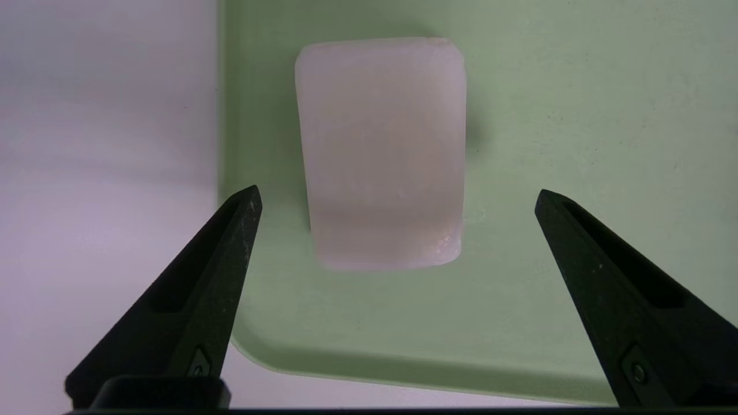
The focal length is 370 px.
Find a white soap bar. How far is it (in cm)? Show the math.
Location: (380, 144)
Edge pixels: (378, 38), (393, 268)
Size in pixels = sqrt((393 - 378)^2 + (268 - 38)^2) = 230 px
Real size ≈ 8.4 cm
Distance from the camera = focal length * real size / size in pixels = 370 * 8.4 / 230 = 13.5 cm
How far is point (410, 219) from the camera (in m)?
0.141
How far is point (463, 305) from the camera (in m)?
0.184
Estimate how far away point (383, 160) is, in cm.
13.4
